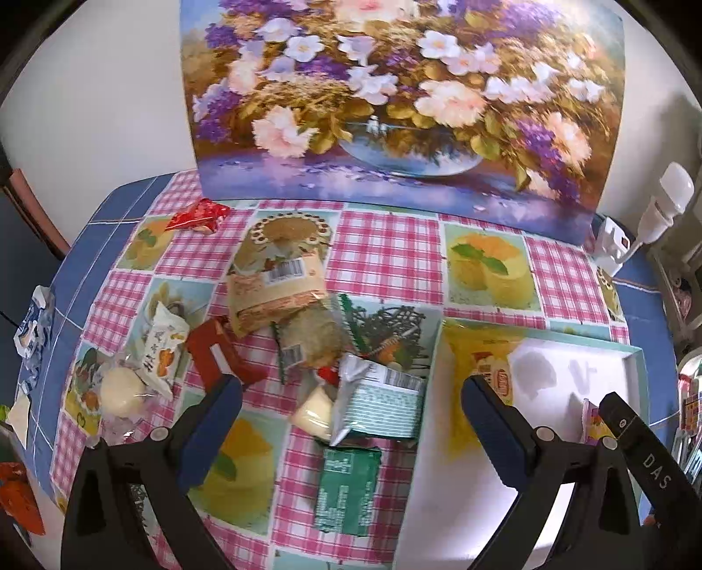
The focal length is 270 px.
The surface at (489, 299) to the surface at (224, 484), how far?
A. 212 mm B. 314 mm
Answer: B.
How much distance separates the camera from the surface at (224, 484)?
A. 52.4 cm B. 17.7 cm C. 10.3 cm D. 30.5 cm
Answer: B.
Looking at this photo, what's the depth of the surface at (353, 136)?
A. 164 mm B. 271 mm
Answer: B.
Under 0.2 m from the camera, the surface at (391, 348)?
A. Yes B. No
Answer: B.
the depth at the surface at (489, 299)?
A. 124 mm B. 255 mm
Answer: B.
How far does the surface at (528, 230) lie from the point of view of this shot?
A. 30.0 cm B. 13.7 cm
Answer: A.
